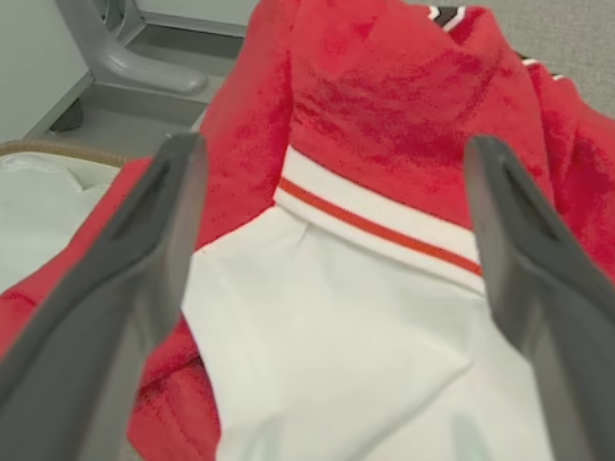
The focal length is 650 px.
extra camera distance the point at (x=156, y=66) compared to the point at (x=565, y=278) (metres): 0.700
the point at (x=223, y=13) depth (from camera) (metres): 0.808
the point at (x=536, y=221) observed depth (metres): 0.087
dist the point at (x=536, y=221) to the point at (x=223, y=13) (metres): 0.787
